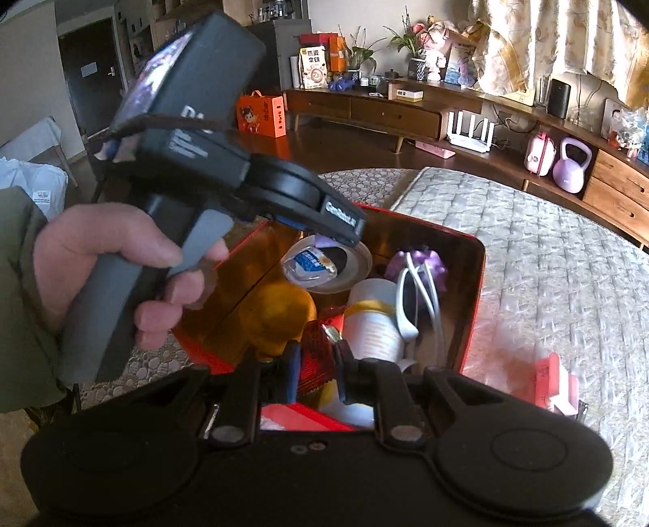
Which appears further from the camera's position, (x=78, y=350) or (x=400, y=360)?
(x=400, y=360)

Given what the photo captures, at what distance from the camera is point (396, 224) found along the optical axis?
0.258 metres

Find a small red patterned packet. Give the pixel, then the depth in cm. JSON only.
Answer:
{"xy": [313, 349], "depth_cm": 13.5}

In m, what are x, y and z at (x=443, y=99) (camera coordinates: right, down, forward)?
(0.691, -0.978, 1.362)

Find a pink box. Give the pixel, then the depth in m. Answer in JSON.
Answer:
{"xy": [548, 379], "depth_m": 0.172}

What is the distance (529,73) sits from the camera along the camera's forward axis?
0.979 m

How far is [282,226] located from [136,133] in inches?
7.71

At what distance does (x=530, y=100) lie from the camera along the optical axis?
1115mm

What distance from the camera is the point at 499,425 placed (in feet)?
0.171

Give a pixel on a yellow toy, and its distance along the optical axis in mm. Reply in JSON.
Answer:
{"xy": [283, 312], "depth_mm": 195}

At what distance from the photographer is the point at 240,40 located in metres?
0.098

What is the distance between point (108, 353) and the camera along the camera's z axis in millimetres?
121

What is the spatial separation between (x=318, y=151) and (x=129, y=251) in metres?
1.864

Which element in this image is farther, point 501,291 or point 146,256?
point 501,291

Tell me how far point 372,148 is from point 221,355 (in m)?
1.835

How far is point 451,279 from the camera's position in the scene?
244 millimetres

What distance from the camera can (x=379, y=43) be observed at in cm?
154.8

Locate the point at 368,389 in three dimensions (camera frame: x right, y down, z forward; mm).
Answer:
(16, 37, 94)

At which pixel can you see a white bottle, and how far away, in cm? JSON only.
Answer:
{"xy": [376, 320], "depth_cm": 18.6}

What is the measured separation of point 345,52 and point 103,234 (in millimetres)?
2250

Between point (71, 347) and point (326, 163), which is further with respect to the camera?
point (326, 163)
